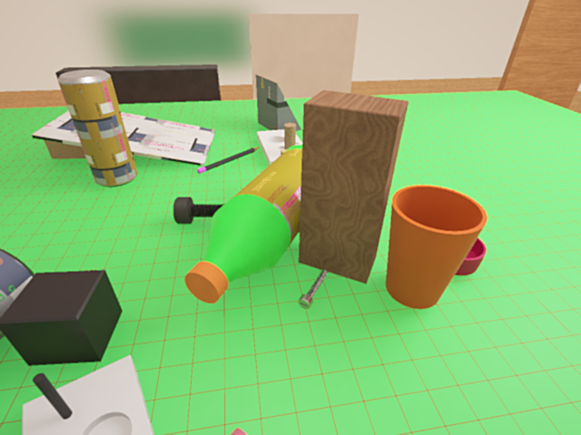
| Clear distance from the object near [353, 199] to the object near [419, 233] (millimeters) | 5 mm |
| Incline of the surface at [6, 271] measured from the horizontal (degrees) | 54° |
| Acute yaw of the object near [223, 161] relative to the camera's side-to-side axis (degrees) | 48° |
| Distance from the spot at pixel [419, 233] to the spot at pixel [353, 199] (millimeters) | 55 mm |
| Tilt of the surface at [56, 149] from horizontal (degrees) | 90° |
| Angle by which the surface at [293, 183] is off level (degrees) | 33° |
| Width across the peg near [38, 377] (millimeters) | 5 mm |
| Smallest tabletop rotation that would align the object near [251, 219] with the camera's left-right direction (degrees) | 66° |
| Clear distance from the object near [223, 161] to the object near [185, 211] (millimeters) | 98 mm |
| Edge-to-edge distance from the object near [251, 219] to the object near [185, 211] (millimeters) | 21 mm |
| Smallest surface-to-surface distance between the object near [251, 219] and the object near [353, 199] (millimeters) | 5 mm |
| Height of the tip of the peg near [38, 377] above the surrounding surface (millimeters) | 40 mm |
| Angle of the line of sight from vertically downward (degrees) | 55° |
